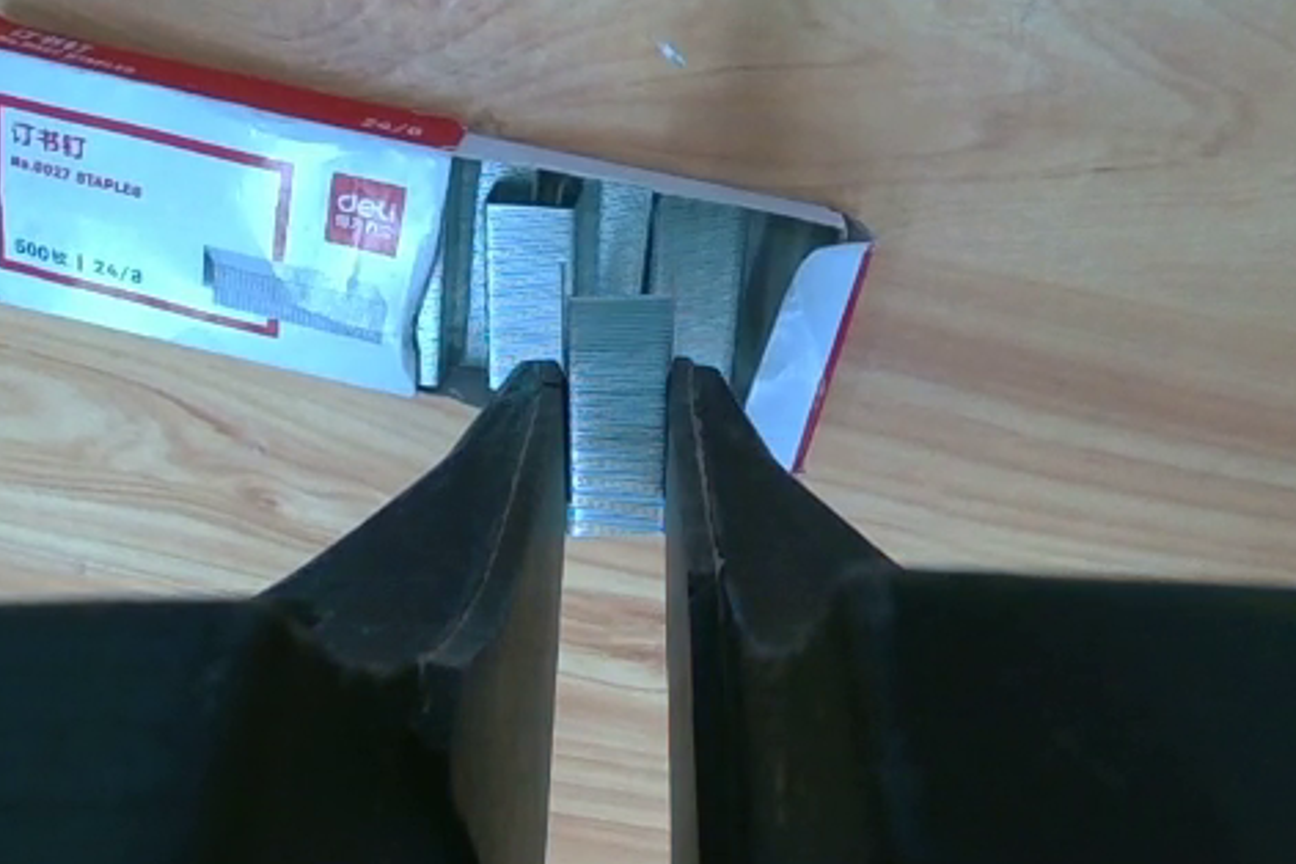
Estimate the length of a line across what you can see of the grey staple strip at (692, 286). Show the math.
True span ≈ 1.2 cm
Endpoints: (651, 282), (742, 292)
Span in pixels = sqrt((742 - 651)^2 + (292 - 282)^2) = 92 px
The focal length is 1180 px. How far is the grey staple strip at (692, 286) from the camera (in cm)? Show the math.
Depth = focal length * true span / span in pixels = 1180 * 1.2 / 92 = 15.4 cm
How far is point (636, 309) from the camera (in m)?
0.148
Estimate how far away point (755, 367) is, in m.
0.162
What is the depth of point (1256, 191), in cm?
15.3
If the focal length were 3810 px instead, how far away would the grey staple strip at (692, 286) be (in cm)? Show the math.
Depth = focal length * true span / span in pixels = 3810 * 1.2 / 92 = 49.7 cm
